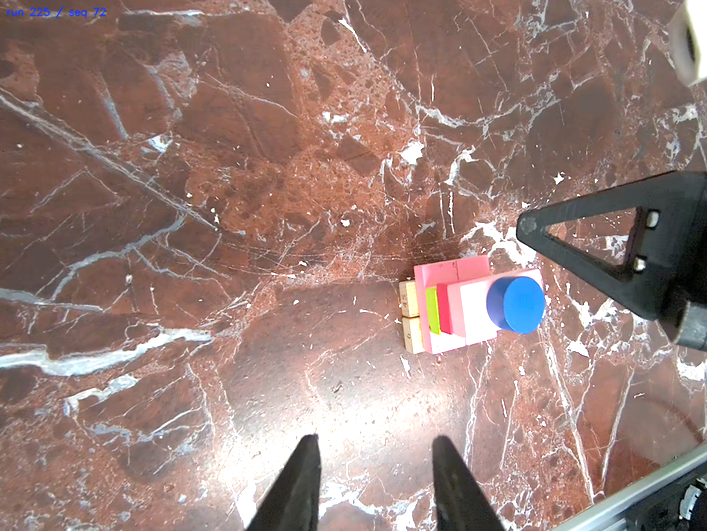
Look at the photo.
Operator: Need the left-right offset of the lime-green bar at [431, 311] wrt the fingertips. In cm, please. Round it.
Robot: It's 4 cm to the right.
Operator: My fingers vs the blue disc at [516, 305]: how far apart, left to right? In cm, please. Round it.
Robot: 8 cm to the right, approximately.
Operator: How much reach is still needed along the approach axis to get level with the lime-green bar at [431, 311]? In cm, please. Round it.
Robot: About 13 cm along the axis.
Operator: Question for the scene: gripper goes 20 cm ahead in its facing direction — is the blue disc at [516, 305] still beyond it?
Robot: no
